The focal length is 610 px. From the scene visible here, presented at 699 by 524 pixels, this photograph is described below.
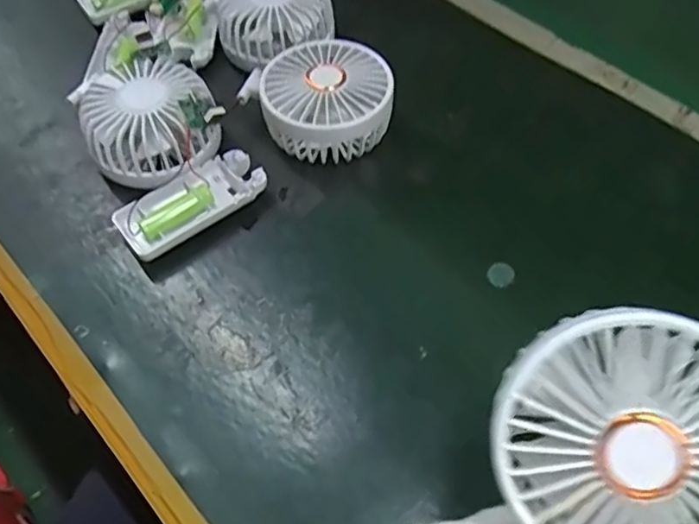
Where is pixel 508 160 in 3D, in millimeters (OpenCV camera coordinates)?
(110, -71, 422)

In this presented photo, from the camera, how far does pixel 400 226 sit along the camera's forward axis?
38.7 centimetres

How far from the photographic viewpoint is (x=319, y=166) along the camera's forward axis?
16.47 inches

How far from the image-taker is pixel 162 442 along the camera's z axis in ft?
1.040

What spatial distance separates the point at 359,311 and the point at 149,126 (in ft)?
0.581

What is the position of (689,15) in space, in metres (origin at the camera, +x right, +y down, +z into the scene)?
(0.356, -0.259, 0.641)

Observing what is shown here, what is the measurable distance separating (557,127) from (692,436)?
0.937ft

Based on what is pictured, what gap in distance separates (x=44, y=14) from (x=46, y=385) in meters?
0.686

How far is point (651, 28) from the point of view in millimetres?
657

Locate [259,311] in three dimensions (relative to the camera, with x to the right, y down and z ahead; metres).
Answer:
(-0.053, 0.029, 0.357)

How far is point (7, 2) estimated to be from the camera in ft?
1.814

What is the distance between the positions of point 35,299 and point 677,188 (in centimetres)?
41.5

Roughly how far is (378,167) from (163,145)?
0.141 meters

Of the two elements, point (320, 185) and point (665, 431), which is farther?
point (320, 185)

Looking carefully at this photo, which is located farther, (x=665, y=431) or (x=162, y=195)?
(x=162, y=195)

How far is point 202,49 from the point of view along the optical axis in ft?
1.559

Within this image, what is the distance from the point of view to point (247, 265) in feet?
1.226

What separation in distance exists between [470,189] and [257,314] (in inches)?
6.47

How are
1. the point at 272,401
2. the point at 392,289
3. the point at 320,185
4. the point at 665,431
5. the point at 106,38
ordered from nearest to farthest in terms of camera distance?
1. the point at 665,431
2. the point at 272,401
3. the point at 392,289
4. the point at 320,185
5. the point at 106,38

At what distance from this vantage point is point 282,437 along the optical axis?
0.318 metres

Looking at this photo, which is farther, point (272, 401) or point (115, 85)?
point (115, 85)

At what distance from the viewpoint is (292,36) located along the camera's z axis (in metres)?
0.446

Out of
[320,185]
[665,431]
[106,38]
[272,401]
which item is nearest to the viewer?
[665,431]
